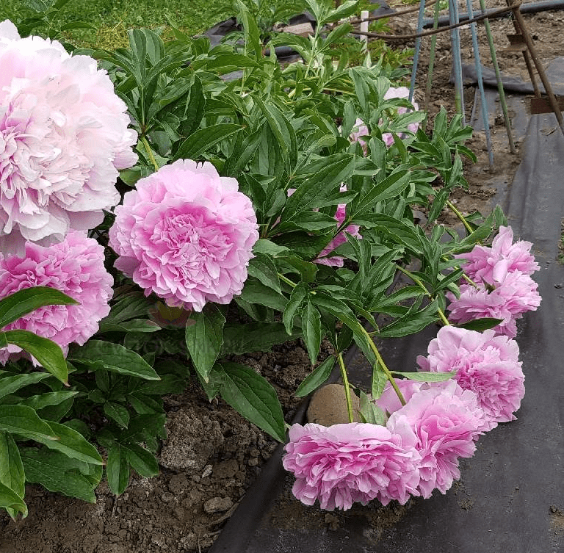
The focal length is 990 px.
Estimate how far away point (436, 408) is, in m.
1.096
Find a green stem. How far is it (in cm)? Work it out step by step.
Pixel: (346, 387)
Opposite edges: (339, 352), (352, 421)
Size in pixels = √((352 - 339)² + (421 - 352)²) = 70 px
Actual size ≈ 8.0 cm
Depth = focal length × actual size / size in pixels = 990 × 8.0 / 70 = 113.1 cm
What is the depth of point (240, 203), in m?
0.956
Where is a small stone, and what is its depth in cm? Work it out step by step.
Pixel: (332, 406)
Opposite edges: (308, 408), (359, 403)
Size in pixels = √((359 - 308)² + (408 - 403)²) = 51 px
Actual size ≈ 7.2 cm
Depth = focal length × actual size / size in pixels = 990 × 7.2 / 51 = 139.8 cm
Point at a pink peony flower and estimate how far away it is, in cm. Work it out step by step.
Pixel: (186, 236)
Opposite edges: (142, 178), (233, 296)
Size in pixels = √((233 - 142)² + (296 - 178)²) = 149 px
Actual size ≈ 14.2 cm
Depth = focal length × actual size / size in pixels = 990 × 14.2 / 149 = 94.3 cm
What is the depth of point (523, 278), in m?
1.451
